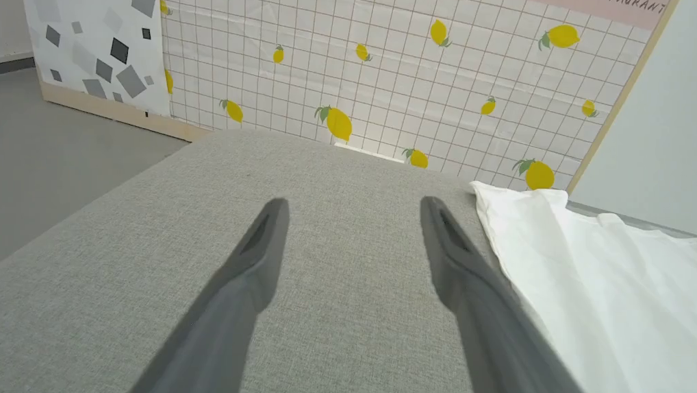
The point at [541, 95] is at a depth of 34.0 in.
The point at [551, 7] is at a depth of 30.1 in.
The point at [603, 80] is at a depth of 32.1 in.
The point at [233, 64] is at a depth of 38.9 in.
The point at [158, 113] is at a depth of 44.6 in.
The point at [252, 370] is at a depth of 8.2 in.
